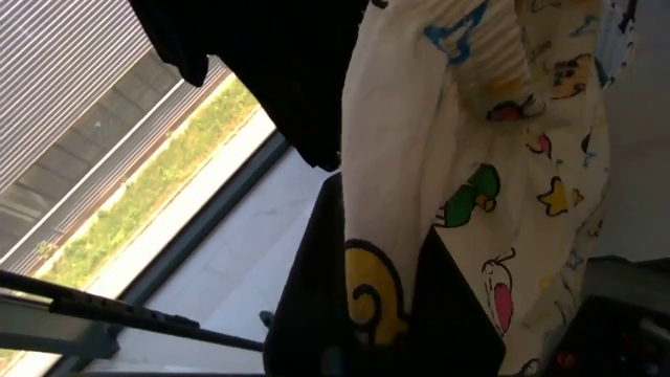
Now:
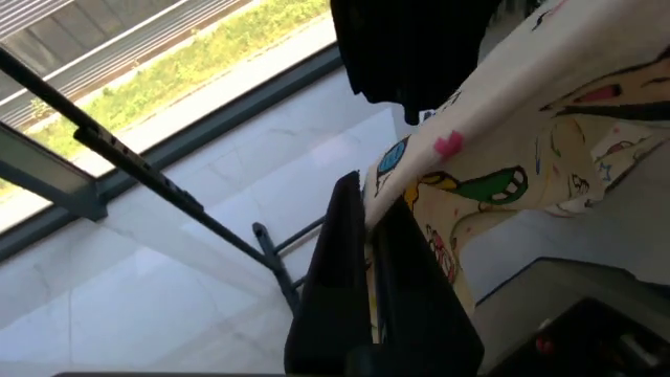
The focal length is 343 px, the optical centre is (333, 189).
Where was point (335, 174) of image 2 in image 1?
hidden
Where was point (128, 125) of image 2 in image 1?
[128, 239]
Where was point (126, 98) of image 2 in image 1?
[121, 215]
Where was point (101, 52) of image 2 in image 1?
[88, 180]
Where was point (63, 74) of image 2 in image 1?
[57, 212]
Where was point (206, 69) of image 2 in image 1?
[189, 164]
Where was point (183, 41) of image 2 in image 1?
[161, 146]
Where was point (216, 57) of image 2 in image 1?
[194, 150]
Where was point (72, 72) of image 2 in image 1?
[66, 207]
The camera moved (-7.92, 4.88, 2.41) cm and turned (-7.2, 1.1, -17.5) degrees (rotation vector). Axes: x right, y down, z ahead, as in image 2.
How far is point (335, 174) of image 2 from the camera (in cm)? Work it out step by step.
In image 1: hidden, so can't triangulate
Estimated depth ~ 103.0 cm
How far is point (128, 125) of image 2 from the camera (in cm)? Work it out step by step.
In image 1: (128, 239)
Lens distortion: small
Corrected for the turn = (128, 239) rotated by (7.2, -1.1, 17.5) degrees = (120, 131)
Parallax in x = 120 - 128 = -8 px, too small to triangulate
Estimated depth ~ 287.6 cm
